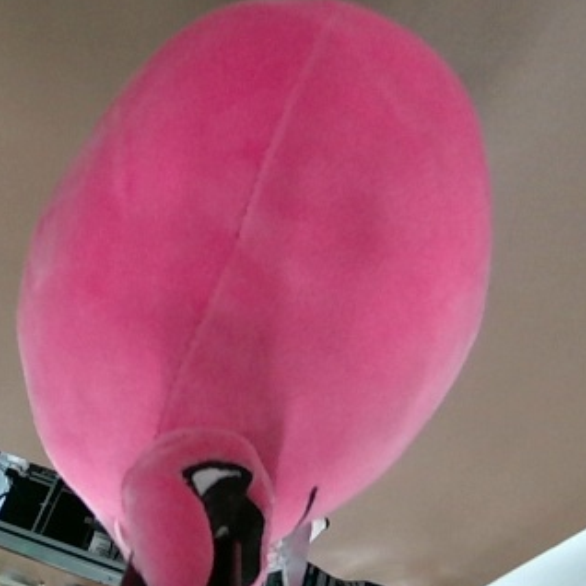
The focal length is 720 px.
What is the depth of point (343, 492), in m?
0.177
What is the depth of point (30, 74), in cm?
59.6
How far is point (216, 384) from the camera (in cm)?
16.0
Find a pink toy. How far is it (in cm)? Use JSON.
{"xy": [255, 279], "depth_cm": 16.6}
